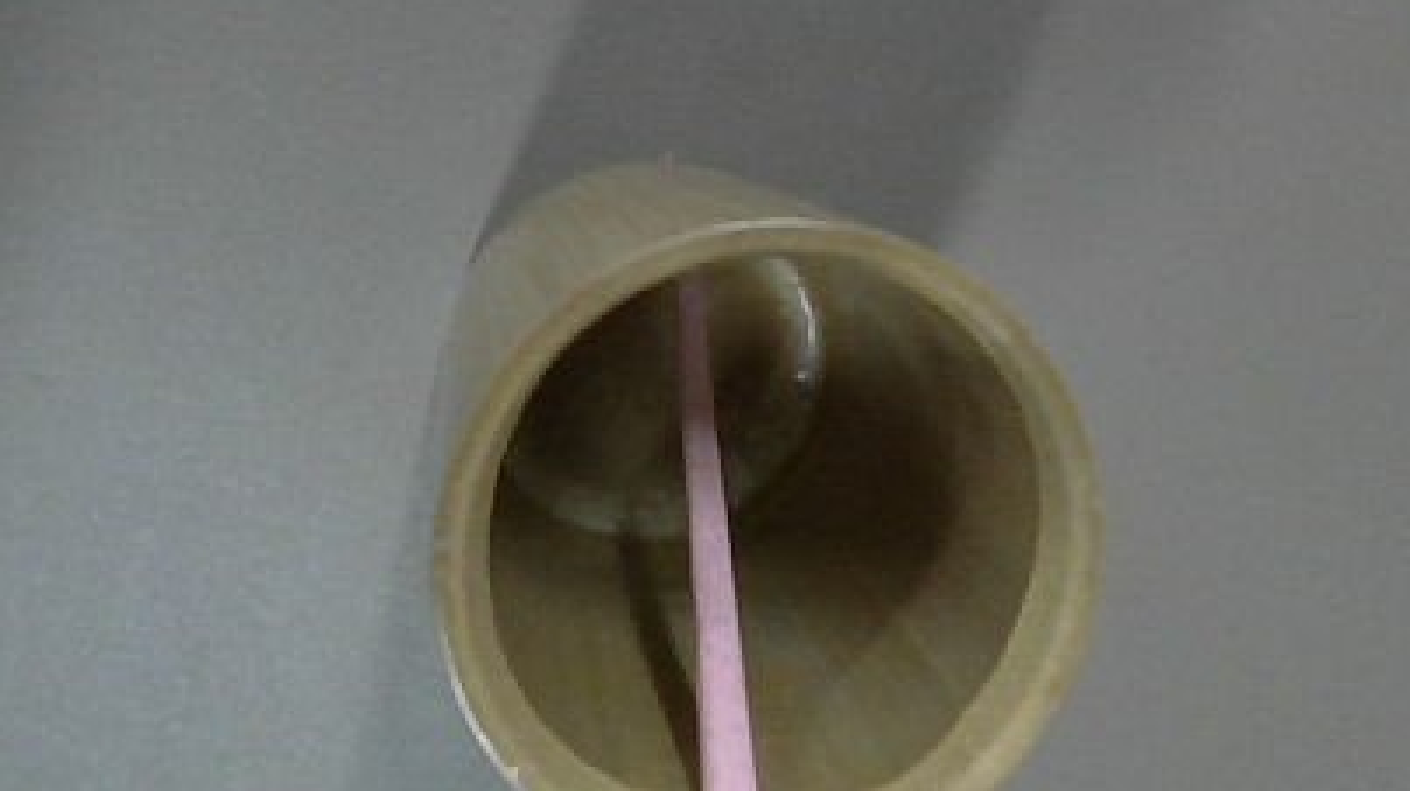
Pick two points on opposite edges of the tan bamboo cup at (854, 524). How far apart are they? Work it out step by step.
Real size ~ 8.1 cm
Edges: (439, 516), (1100, 530)
Apparent size = sqrt((1100 - 439)**2 + (530 - 516)**2) = 661 px
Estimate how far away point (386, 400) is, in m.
0.312
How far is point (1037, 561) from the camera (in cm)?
20.4
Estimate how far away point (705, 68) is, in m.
0.310
